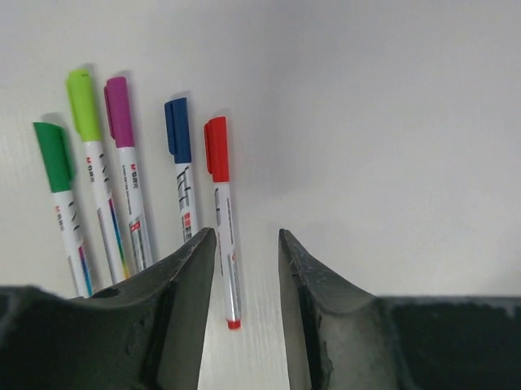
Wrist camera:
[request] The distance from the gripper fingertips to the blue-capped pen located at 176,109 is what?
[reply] About 4.0 inches.
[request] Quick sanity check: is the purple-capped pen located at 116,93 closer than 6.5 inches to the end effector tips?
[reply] Yes.
